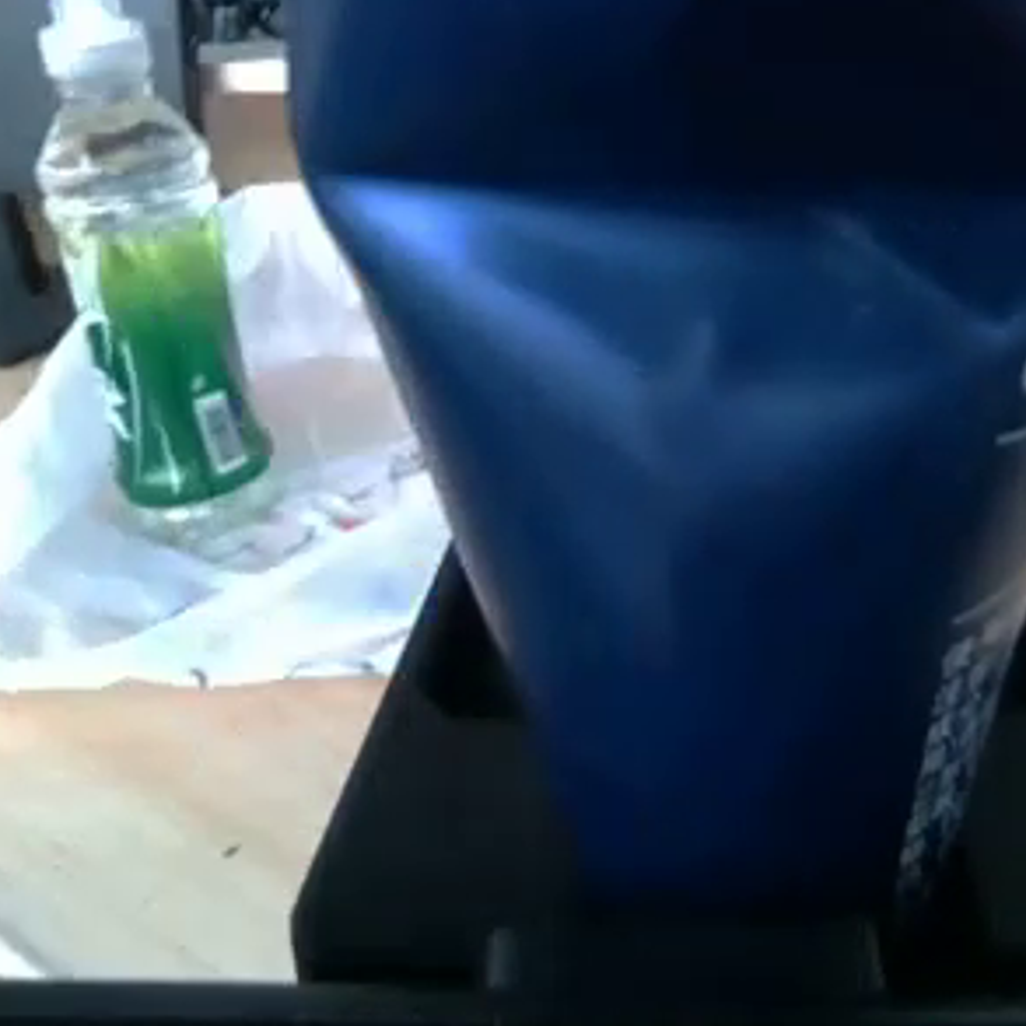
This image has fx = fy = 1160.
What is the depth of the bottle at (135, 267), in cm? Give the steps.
Actual span ≈ 6.5 cm
Endpoints: (71, 283), (221, 246)
Span in the image = √((221 − 71)² + (283 − 246)²) = 154 px
Distance = focal length × actual span / span in the image = 1160 × 6.5 / 154 = 49.0 cm
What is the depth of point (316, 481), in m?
0.586
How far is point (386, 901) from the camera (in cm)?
7.0
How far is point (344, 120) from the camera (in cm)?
5.0
